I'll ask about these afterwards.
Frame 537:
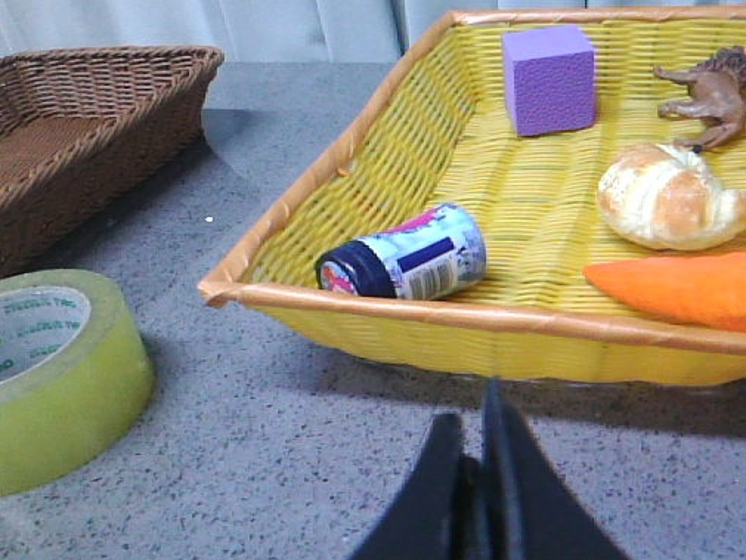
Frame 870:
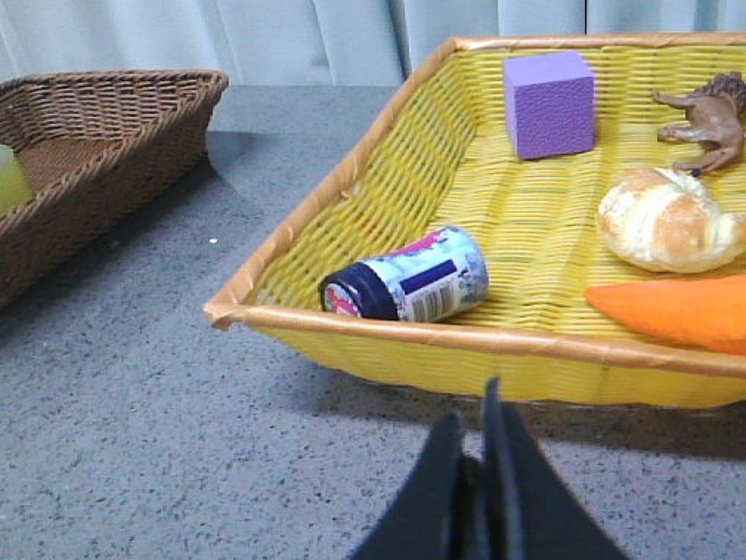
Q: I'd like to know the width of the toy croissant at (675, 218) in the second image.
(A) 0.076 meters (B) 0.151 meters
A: A
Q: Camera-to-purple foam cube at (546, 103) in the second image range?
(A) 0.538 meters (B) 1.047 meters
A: A
